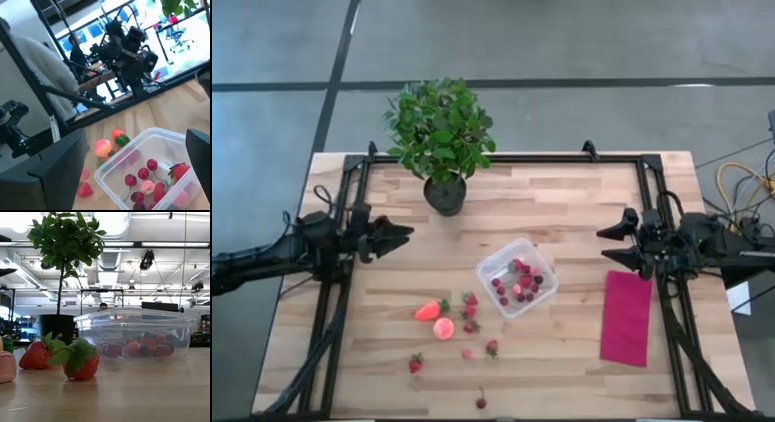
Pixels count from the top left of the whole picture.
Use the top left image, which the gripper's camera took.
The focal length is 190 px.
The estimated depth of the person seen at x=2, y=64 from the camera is 92 cm.
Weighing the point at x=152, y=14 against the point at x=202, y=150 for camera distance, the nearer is the point at x=202, y=150.
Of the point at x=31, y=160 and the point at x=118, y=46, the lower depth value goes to the point at x=31, y=160.
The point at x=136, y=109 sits 73 cm from the camera.
